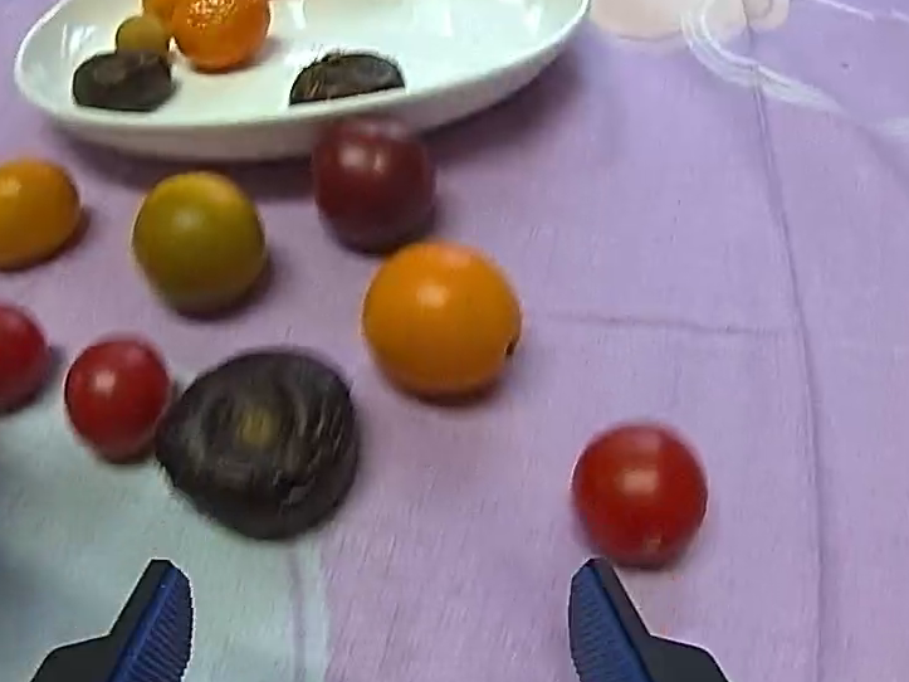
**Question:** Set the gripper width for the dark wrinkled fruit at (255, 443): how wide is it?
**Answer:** 44 millimetres

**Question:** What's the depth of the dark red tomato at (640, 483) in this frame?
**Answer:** 152 millimetres

